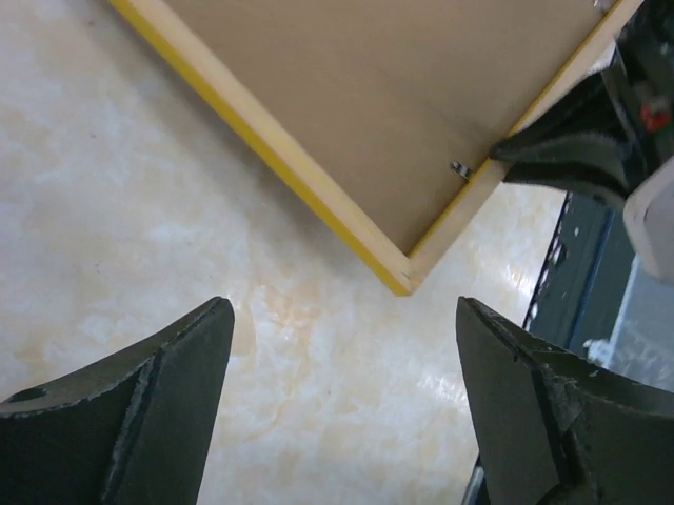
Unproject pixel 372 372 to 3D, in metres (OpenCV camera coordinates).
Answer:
(0.027, 0.090, 0.340)

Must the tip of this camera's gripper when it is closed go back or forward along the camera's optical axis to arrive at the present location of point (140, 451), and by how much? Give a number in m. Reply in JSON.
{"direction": "back", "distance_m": 0.063}

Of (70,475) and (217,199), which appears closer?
(70,475)

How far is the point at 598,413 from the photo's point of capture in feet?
0.224

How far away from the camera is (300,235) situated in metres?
0.315

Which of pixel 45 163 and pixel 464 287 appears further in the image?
pixel 464 287

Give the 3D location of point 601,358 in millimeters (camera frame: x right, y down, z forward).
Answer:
(268, 107, 452)

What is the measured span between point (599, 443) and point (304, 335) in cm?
25.8

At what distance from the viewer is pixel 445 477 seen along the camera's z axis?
37.3 cm

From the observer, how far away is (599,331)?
45.1cm

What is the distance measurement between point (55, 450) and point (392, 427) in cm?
31.8

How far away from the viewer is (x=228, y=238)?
0.292 meters

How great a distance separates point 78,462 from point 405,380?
31.0cm

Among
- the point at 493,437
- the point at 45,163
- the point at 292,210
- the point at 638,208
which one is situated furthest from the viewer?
the point at 292,210

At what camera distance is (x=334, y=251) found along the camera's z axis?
326 millimetres

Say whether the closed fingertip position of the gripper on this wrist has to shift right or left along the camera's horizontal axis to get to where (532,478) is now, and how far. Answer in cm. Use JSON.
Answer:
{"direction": "right", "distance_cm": 3.8}

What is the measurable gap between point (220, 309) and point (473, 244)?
28.8 centimetres

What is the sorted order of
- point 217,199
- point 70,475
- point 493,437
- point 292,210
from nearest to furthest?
point 70,475 < point 493,437 < point 217,199 < point 292,210

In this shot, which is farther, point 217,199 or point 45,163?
point 217,199

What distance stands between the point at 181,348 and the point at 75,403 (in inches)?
1.48

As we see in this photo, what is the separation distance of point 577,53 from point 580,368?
35.4cm

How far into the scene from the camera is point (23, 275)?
0.244m

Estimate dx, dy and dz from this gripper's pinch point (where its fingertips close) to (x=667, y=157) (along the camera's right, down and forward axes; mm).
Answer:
(138, -60, 40)

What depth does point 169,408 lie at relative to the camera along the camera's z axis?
0.099 m

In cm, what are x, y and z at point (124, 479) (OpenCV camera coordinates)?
(-3.7, 4.0, 8.0)

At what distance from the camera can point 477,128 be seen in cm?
32.4

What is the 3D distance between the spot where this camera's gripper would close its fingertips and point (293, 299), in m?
0.167
